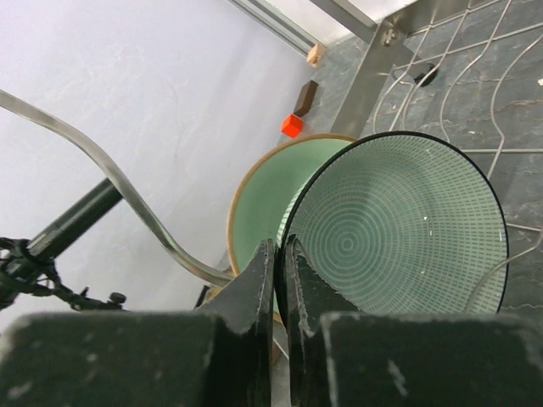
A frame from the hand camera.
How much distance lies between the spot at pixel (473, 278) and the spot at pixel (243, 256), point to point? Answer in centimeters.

12.2 cm

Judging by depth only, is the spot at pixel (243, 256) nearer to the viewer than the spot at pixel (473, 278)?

no

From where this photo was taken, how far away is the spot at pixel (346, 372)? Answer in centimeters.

3.1 cm

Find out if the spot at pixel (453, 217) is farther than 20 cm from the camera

no

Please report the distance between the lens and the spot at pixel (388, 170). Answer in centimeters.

16.7 cm

